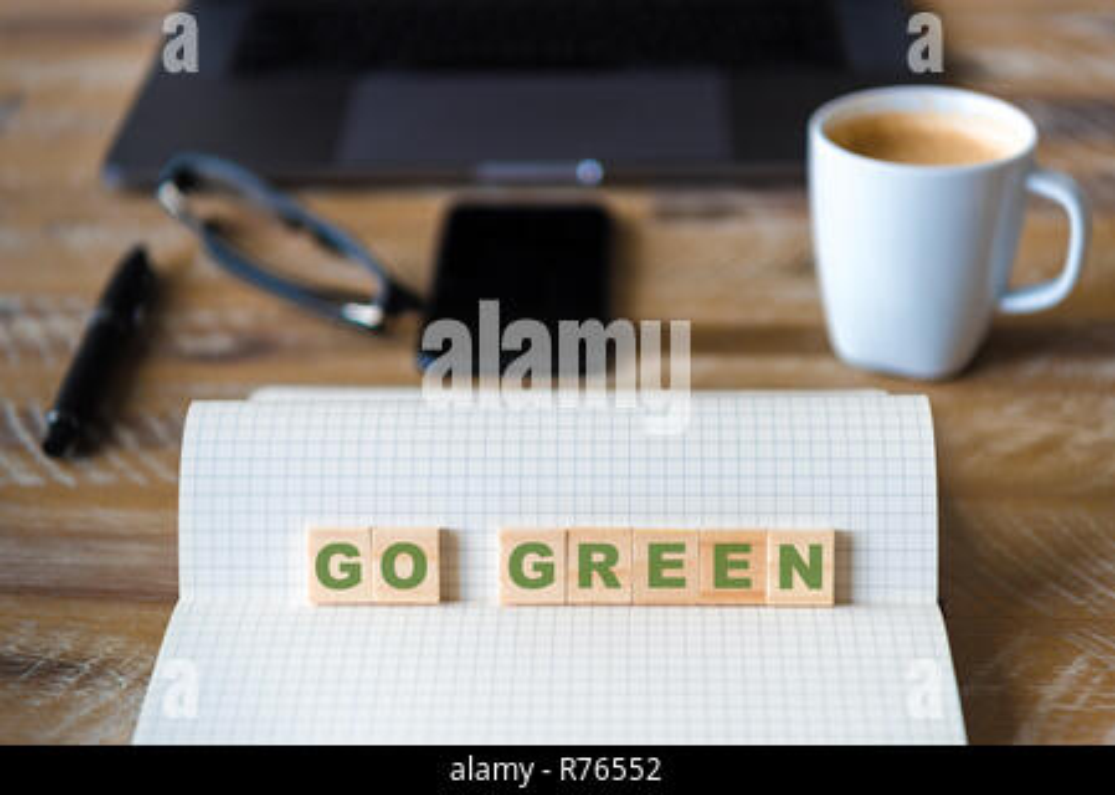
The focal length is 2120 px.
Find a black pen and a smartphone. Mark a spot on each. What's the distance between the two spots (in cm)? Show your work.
Black pen: at (100, 351), depth ≈ 71.7 cm
Smartphone: at (517, 277), depth ≈ 74.0 cm
Gap across the image ≈ 14.3 cm
Depth gap = 74.0 − 71.7 = 2.3 cm
Distance = √(gap across the image² + depth gap²) = √(14.3² + 2.3²) = 14.5 cm
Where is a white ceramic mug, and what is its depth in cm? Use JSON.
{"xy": [927, 237], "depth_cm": 67.0}
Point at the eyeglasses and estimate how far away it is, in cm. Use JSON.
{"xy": [291, 219], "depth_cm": 79.7}
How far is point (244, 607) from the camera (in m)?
0.605
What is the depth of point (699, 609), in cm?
60.2
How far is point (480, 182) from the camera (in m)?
0.823
